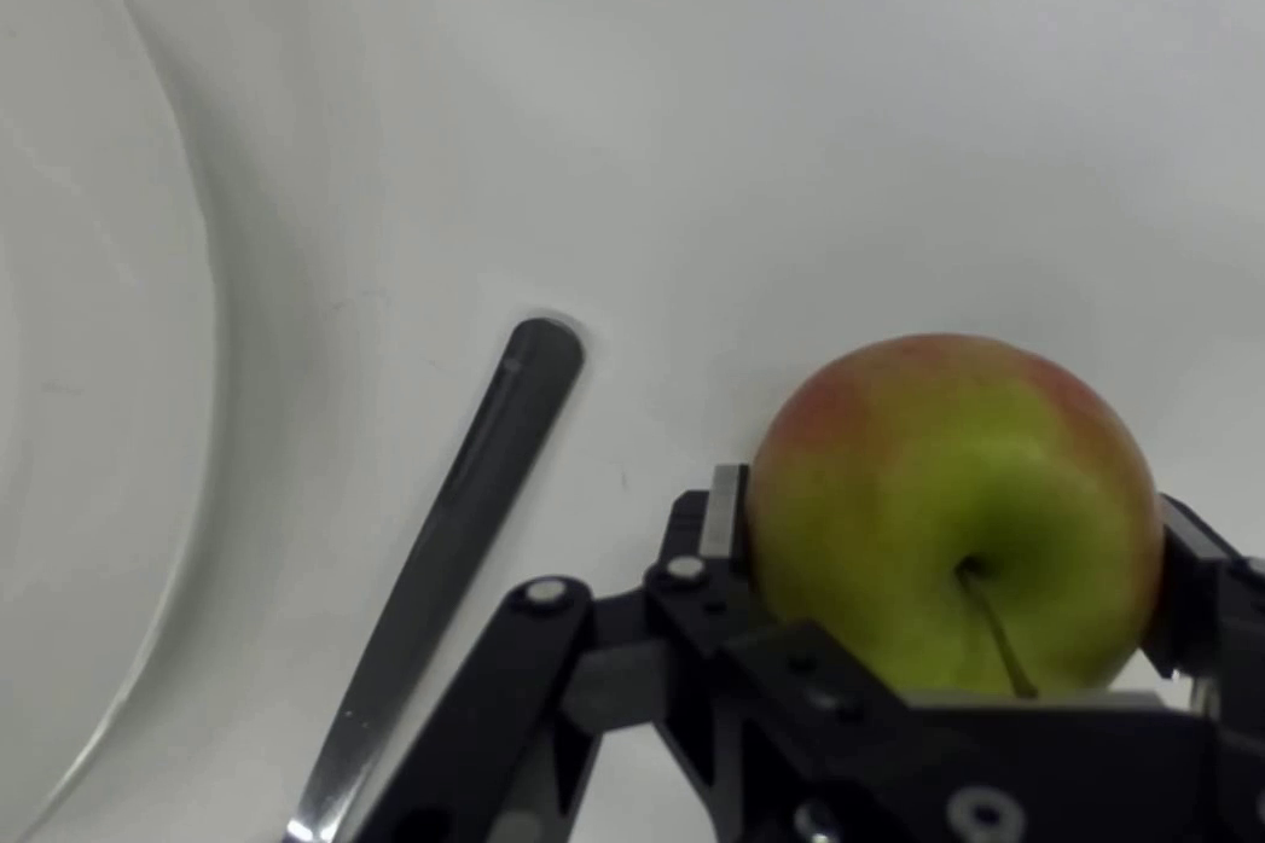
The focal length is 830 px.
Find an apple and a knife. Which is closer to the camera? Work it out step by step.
Apple: at (952, 500), depth ≈ 12.5 cm
Knife: at (539, 364), depth ≈ 17.2 cm
Comparison: 12.5 < 17.2
Closer: apple
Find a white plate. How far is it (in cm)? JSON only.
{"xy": [104, 285], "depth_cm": 15.5}
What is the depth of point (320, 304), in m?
0.17
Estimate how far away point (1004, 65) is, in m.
0.17
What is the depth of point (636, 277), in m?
0.17
